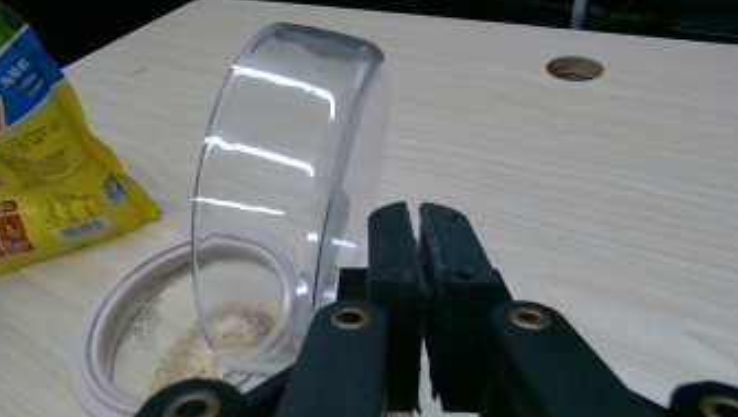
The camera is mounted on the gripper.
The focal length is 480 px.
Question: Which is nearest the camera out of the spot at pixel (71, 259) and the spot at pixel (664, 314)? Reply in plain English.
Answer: The spot at pixel (664, 314) is nearer the lens.

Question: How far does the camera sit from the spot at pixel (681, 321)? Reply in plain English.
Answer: Approximately 23.8 centimeters.

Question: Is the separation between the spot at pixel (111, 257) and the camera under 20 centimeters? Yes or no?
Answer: no

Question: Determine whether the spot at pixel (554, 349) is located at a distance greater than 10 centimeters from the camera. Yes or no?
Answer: no

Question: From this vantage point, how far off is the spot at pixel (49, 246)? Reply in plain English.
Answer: That's 31.5 centimeters.

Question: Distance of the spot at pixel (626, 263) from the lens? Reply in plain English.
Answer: Close to 26.8 centimeters.

